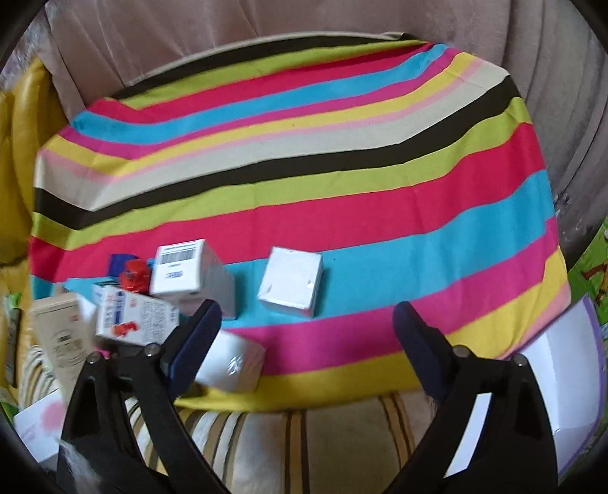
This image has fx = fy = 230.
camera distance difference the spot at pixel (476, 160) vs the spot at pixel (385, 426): 114 mm
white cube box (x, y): (291, 281)
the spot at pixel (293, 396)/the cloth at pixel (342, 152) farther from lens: the cloth at pixel (342, 152)
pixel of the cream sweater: no cream sweater visible
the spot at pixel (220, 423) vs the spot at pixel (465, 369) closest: the spot at pixel (465, 369)
